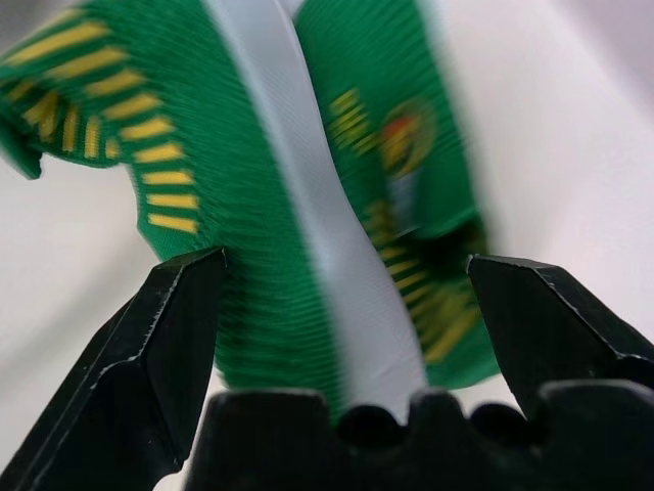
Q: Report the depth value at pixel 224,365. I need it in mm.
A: 103 mm
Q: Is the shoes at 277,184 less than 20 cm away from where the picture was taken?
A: Yes
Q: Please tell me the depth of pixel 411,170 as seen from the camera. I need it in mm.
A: 128 mm
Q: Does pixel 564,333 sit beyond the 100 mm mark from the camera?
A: No
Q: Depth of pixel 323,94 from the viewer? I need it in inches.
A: 4.8 in
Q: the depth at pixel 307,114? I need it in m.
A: 0.113 m
